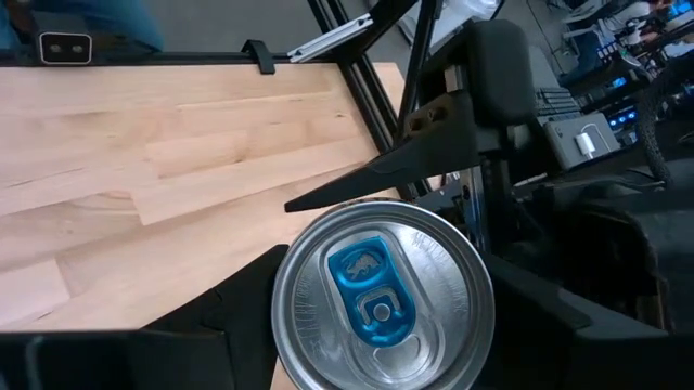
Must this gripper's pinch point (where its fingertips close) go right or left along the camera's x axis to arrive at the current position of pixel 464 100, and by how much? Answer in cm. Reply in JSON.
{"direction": "right", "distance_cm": 3.3}

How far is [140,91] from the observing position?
0.422 m

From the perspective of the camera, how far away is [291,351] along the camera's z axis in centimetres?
7.7

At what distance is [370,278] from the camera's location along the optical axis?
0.079m

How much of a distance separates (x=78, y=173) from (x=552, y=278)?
420 millimetres

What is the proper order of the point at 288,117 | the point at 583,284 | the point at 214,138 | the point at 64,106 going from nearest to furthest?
1. the point at 583,284
2. the point at 64,106
3. the point at 214,138
4. the point at 288,117

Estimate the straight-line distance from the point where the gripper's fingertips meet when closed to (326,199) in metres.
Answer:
0.038

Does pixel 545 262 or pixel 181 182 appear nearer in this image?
pixel 545 262

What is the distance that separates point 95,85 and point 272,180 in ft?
0.761

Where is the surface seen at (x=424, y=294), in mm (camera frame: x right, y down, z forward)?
(18, 22, 79)

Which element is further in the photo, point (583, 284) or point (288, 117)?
point (288, 117)

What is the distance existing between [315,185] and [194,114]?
0.194 metres

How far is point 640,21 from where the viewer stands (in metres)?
2.996

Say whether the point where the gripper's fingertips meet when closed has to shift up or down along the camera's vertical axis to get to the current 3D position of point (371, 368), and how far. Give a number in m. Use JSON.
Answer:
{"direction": "down", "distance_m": 0.020}

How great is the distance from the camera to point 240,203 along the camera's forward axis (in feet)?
1.489

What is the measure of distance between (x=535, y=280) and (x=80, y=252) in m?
0.395

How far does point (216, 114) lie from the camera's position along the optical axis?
0.476 metres

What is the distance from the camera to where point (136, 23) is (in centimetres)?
44.1

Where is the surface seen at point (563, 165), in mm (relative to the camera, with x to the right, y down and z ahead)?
(518, -75, 822)

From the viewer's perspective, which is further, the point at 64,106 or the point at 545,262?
the point at 64,106

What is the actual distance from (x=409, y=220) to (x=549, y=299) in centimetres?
3.2

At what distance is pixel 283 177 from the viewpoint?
508 millimetres

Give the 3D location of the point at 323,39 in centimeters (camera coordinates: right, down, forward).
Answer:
(-3.5, -27.1, 60.4)

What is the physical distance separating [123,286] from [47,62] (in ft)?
0.812

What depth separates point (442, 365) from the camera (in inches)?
3.01

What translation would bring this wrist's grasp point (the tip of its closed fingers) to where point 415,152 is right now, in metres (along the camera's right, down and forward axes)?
(0.018, -0.036, 0.028)

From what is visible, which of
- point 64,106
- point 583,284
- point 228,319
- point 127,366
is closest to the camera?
point 127,366
